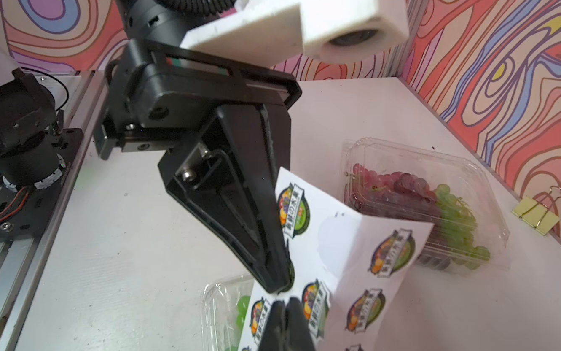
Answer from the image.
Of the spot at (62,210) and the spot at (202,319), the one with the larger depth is the spot at (62,210).
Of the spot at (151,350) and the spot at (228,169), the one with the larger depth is the spot at (151,350).
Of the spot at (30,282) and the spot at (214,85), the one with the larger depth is the spot at (30,282).
